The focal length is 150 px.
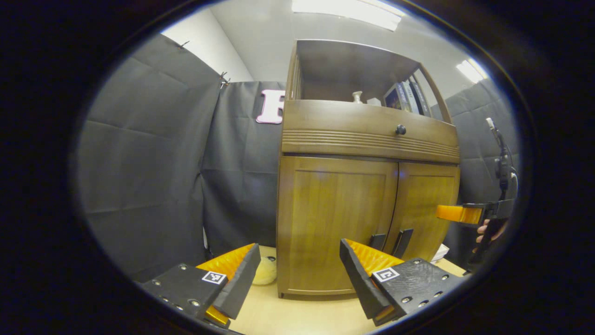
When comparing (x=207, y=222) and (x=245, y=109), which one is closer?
(x=207, y=222)

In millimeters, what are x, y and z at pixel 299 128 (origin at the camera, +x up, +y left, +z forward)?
(114, -6, 345)

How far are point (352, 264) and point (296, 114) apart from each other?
360 millimetres

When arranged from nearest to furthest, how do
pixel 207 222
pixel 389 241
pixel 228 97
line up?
1. pixel 389 241
2. pixel 207 222
3. pixel 228 97

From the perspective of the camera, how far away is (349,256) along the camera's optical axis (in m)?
0.107

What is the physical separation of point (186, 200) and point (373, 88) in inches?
52.41

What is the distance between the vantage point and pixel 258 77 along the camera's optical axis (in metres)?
2.204

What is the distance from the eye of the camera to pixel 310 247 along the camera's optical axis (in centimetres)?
33.6

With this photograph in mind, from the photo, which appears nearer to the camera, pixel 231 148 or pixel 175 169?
pixel 175 169

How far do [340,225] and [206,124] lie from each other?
102.9cm

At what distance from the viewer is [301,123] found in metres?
0.346

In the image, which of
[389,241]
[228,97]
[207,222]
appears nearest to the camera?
[389,241]

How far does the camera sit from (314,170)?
13.18 inches

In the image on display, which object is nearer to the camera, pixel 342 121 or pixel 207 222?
pixel 342 121

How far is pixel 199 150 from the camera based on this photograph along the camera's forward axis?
80.0cm

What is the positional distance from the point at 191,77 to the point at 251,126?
65.6cm

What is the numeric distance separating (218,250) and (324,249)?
91.3 centimetres

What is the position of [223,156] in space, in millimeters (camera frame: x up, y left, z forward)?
(105, 472, 873)

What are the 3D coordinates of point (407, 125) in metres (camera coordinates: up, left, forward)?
(0.143, -0.314, 0.315)

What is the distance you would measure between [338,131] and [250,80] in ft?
8.658

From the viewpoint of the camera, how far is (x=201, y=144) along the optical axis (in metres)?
0.816

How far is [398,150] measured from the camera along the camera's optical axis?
12.40 inches

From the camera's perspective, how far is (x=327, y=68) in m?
0.609
